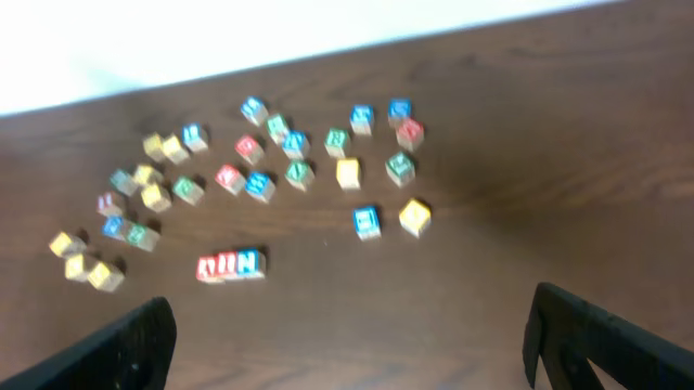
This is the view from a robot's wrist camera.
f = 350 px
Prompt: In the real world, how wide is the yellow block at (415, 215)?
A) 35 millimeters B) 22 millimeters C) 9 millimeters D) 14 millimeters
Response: A

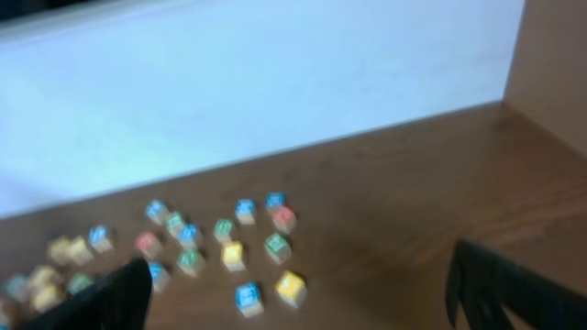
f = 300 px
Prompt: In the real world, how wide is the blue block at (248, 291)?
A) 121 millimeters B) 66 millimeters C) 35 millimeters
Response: C

